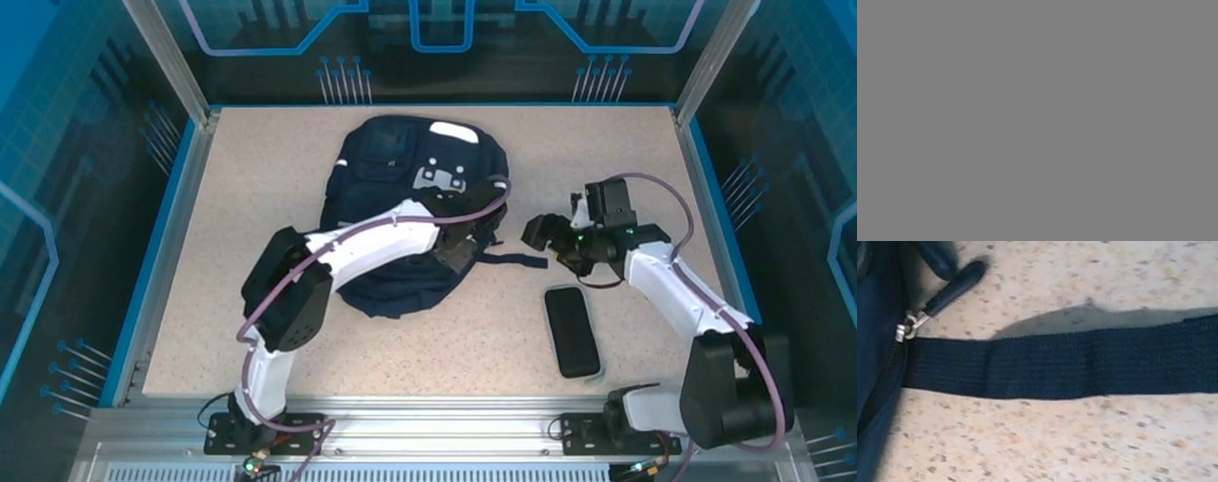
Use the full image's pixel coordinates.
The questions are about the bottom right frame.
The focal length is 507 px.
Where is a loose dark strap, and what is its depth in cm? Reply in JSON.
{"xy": [1084, 361], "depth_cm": 18.4}
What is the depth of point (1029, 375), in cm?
19.9
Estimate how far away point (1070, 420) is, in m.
0.194
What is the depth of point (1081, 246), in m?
0.183
